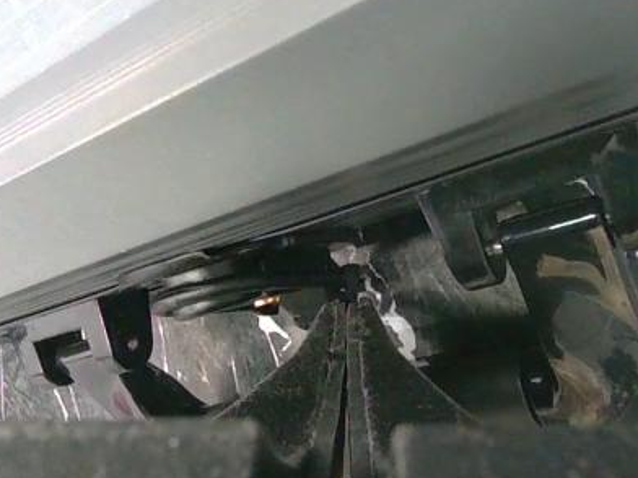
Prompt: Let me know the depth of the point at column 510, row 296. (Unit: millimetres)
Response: 145 mm

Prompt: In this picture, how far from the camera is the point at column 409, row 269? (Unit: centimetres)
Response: 15.9 cm

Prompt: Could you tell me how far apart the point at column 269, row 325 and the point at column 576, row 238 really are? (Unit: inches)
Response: 3.9 in

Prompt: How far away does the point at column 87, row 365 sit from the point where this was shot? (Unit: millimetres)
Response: 158 mm

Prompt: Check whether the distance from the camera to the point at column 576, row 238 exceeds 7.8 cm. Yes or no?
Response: yes

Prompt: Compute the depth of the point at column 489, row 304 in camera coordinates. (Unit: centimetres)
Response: 14.8 cm

